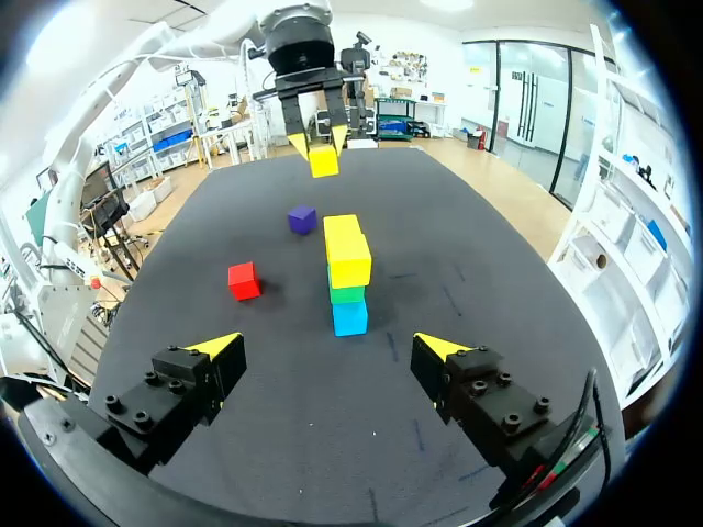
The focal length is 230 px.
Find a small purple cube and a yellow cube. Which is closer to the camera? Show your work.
Small purple cube: pixel (301, 219), depth ≈ 32.4 cm
Yellow cube: pixel (323, 159), depth ≈ 24.7 cm
Depths: 24.7 < 32.4
Closer to the camera: yellow cube
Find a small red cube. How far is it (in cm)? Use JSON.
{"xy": [245, 286], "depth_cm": 24.1}
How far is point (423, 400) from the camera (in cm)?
16.0
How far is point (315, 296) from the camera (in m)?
0.26
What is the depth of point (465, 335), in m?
0.20
